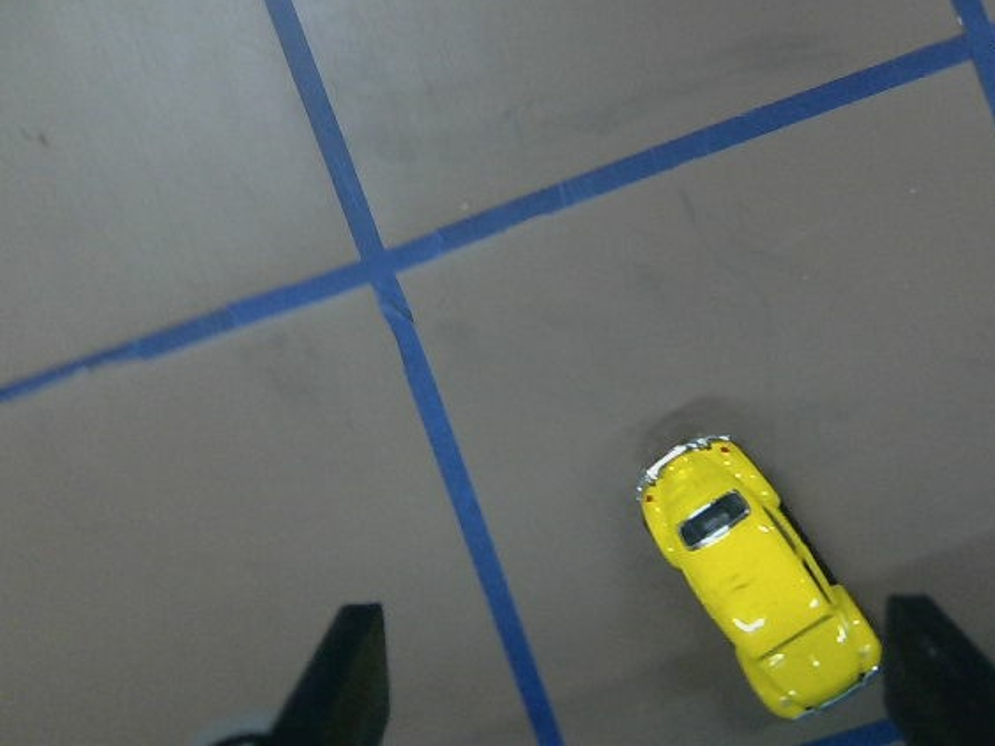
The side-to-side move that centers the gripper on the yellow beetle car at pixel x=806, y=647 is 70 millimetres right.
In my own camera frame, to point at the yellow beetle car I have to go down.
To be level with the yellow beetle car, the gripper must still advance 119 millimetres.
